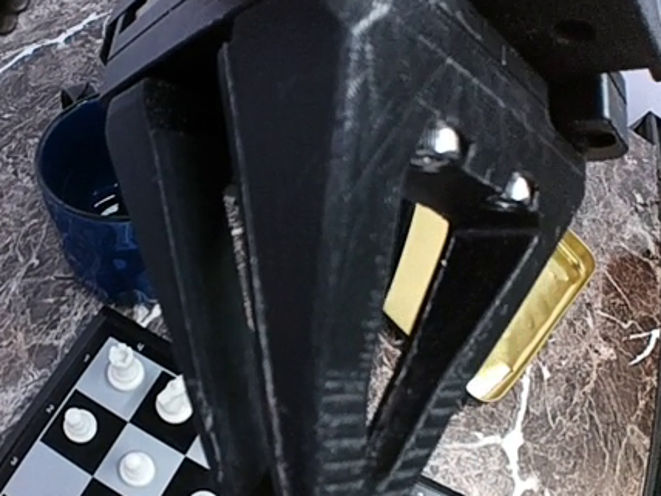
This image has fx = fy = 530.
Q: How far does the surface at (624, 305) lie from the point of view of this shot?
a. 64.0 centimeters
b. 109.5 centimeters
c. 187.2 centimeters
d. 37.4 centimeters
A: d. 37.4 centimeters
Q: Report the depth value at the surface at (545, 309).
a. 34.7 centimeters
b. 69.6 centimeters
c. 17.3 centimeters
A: a. 34.7 centimeters
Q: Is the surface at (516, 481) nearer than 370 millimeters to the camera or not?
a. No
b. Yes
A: b. Yes
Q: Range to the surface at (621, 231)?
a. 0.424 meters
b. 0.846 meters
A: a. 0.424 meters
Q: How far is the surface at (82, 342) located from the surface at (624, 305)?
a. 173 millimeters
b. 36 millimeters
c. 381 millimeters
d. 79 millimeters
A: c. 381 millimeters
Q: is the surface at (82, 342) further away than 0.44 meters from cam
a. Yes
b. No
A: b. No
